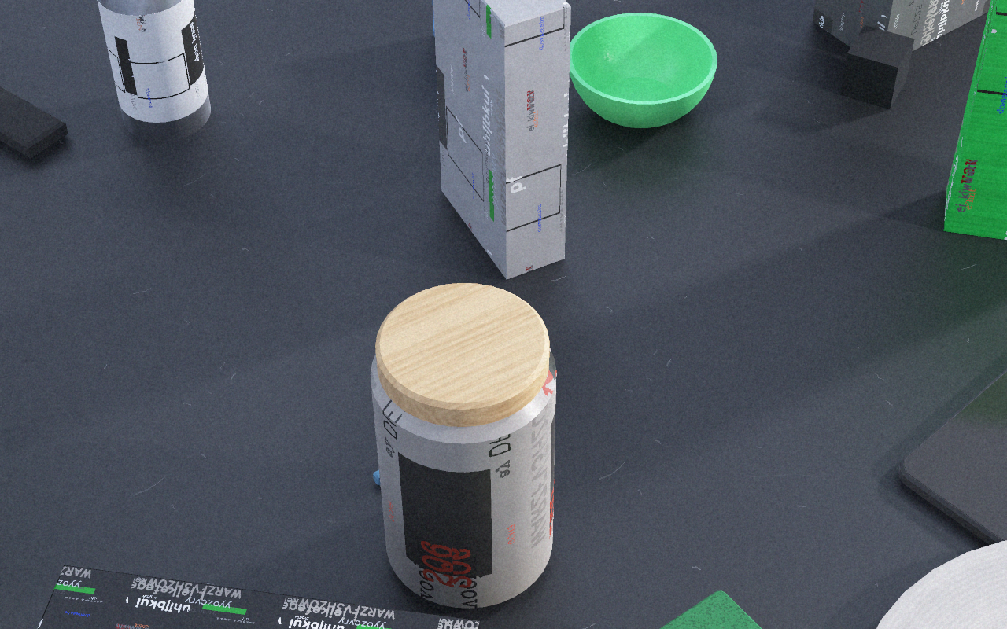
* **the cube seen at 876,67 depth:** 41.6 inches
* **nearest pick (the jar seen at 466,443, the bowl seen at 641,68):** the jar
* **depth at the point at 899,471:** 34.0 inches
* **the cube seen at 876,67 ↔ the bowl seen at 641,68 distance:** 5.8 inches
* **less depth (the point at 586,494 vs the point at 461,364):** the point at 461,364
* **distance camera to the box seen at 506,124:** 34.9 inches
* **more distant of the point at 363,304 / the point at 971,32:** the point at 971,32
